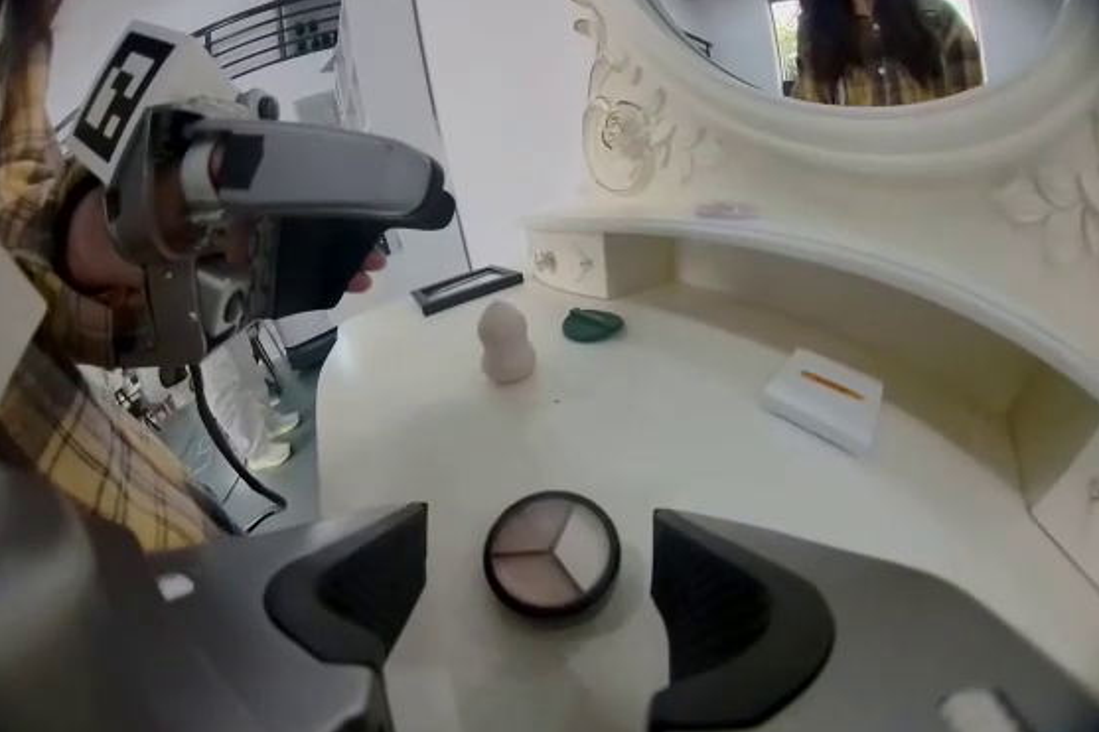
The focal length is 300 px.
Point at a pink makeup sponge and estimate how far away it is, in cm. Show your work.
Pixel: (504, 342)
Edges: (501, 300), (512, 384)
Size in the image = √((512 - 501)² + (384 - 300)²) = 85 px
Actual size ≈ 6.0 cm
Distance = focal length · actual size / size in the image = 300 · 6.0 / 85 = 21.2 cm
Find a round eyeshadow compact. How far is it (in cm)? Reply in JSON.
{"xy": [549, 555], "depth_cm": 9.7}
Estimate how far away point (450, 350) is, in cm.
28.2
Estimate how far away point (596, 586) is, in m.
0.084
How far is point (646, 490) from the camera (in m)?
0.128
